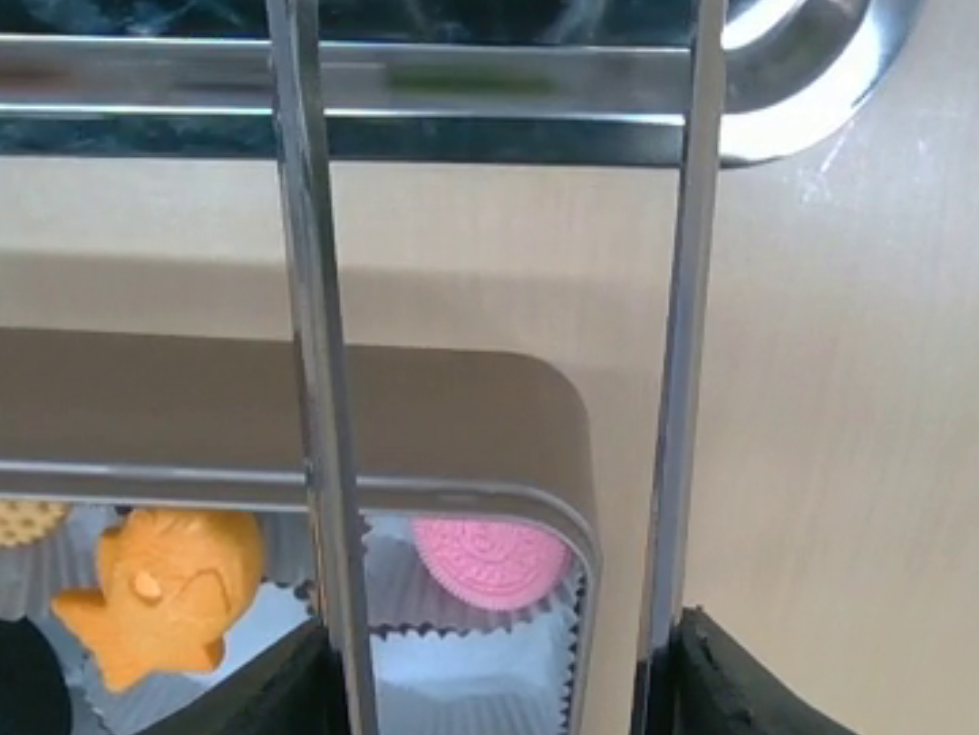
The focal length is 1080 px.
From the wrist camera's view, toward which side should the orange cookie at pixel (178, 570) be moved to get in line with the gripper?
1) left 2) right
2

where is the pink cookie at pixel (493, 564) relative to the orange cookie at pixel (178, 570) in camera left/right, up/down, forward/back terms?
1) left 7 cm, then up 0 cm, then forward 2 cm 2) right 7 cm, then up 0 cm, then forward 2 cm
2

